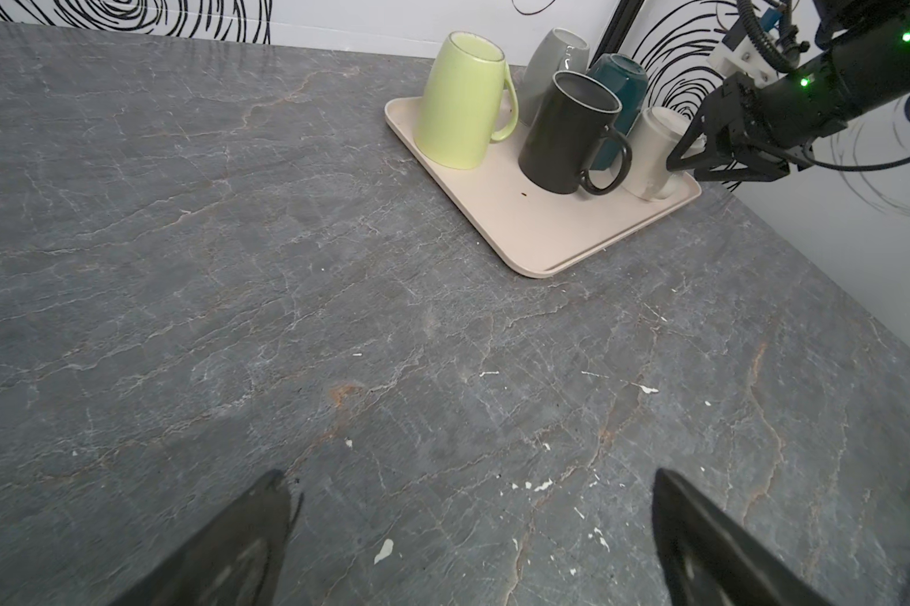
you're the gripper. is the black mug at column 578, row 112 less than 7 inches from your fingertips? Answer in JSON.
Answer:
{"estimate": false}
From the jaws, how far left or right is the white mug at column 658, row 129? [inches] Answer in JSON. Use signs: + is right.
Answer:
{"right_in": 8.3}
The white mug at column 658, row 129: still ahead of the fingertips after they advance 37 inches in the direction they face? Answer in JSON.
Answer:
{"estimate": false}
